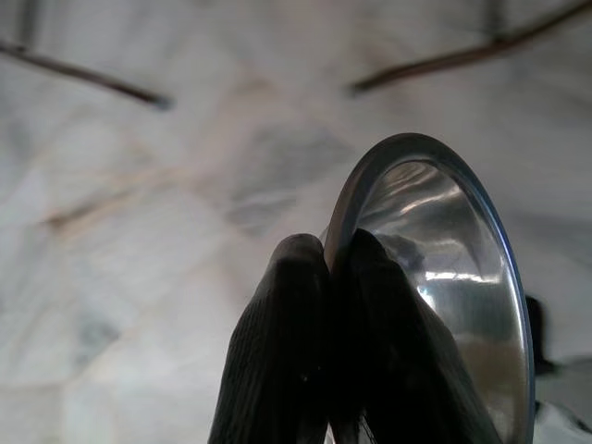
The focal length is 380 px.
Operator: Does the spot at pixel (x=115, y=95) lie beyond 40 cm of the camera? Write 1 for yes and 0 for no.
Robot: 1
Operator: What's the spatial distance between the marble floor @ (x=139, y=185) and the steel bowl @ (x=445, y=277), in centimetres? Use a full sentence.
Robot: distance from the marble floor @ (x=139, y=185) to the steel bowl @ (x=445, y=277) is roughly 73.1 cm
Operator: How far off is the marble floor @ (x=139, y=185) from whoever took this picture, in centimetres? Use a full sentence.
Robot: The distance between the lens and the marble floor @ (x=139, y=185) is 76.8 cm.
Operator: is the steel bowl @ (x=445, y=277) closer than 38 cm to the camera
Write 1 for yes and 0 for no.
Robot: 1
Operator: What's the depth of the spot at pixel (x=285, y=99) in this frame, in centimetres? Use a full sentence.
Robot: Relative to the camera, the spot at pixel (x=285, y=99) sits at a depth of 76.5 cm.
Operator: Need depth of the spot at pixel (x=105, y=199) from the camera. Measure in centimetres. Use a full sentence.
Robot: From where the picture was taken, the spot at pixel (x=105, y=199) is about 77.2 cm away.
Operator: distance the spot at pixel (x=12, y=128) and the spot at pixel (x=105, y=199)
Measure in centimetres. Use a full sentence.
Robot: distance from the spot at pixel (x=12, y=128) to the spot at pixel (x=105, y=199) is roughly 27.3 cm
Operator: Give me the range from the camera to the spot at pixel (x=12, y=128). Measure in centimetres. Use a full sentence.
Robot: The depth of the spot at pixel (x=12, y=128) is 80.7 cm.
